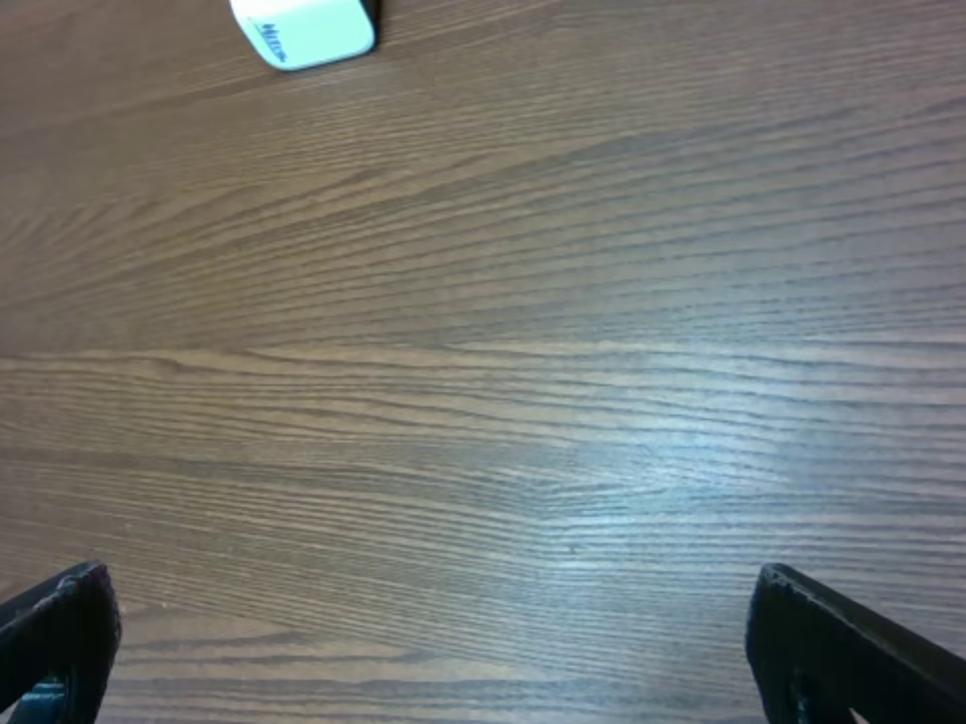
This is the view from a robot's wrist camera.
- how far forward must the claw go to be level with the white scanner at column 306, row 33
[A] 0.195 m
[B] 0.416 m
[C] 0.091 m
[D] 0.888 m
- [B] 0.416 m
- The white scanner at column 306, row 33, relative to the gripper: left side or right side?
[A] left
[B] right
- [A] left
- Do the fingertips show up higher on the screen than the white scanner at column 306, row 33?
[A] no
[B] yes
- [A] no
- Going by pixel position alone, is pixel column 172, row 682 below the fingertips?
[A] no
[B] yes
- [B] yes
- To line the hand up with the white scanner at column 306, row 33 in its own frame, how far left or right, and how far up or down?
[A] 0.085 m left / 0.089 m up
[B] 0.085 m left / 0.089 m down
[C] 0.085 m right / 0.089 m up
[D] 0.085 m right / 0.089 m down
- [A] 0.085 m left / 0.089 m up
